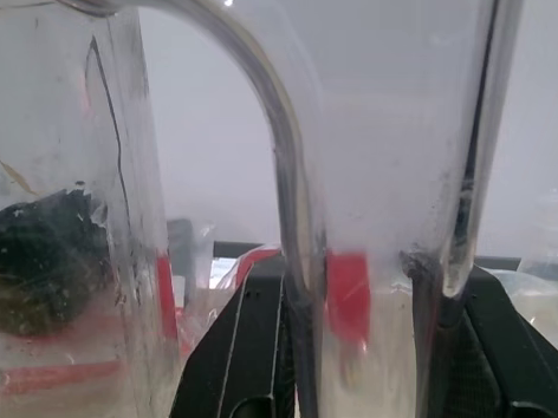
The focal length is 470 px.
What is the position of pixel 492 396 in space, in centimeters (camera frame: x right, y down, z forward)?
(2.8, 2.4, 5.8)

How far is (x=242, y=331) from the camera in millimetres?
66

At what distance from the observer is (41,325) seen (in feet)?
0.494

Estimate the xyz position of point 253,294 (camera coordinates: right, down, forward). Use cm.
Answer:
(-0.4, 1.3, 7.2)

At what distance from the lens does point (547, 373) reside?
5.9 centimetres

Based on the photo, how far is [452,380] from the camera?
70 millimetres

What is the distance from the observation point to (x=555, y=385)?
58 mm

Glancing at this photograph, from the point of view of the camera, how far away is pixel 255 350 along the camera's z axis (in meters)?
0.063

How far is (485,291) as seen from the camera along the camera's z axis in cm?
6.9

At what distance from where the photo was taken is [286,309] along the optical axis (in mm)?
69

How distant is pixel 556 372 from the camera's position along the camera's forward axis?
5.9 centimetres
